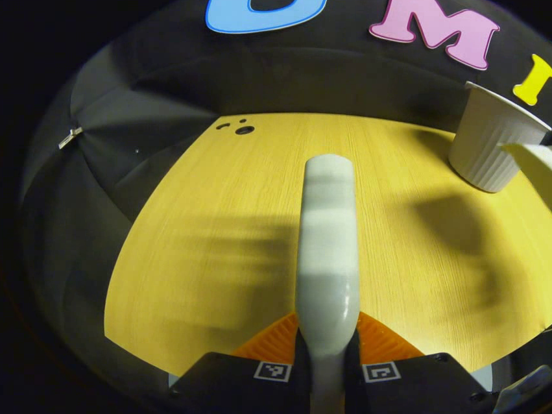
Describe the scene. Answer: A gripper with orange parts and square markers holds a long, pale, rounded object over a wood-grain tabletop. A ribbed container stands at the right of the table, and dark fabric surrounds it. Colourful cut-out letters are on the fabric at the top.
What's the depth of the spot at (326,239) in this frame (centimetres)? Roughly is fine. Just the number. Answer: 11
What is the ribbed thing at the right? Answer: It is a white container shaped like a small bin or cup.
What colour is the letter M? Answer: The letter M is pink.
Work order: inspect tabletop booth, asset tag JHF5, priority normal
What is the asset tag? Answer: JHF5
